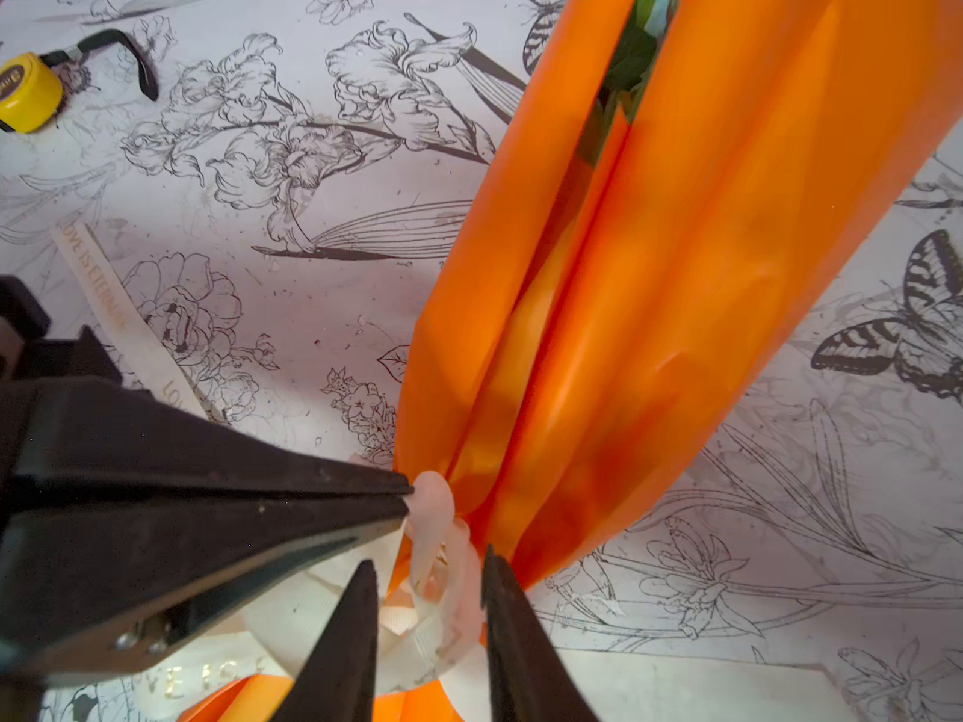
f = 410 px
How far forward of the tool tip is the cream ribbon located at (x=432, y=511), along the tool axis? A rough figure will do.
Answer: about 3 cm
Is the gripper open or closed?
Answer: It looks nearly closed, with its tips pinching a pale ribbon.
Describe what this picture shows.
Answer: Dark gripper fingers hold a pale ribbon around a bouquet-like bundle wrapped in orange, on a white surface printed with flowers and butterflies.
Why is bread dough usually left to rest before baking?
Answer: Resting gives the yeast time to make gas, so the dough rises and the bread turns out lighter.
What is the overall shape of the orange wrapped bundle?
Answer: A cone that narrows at the tie
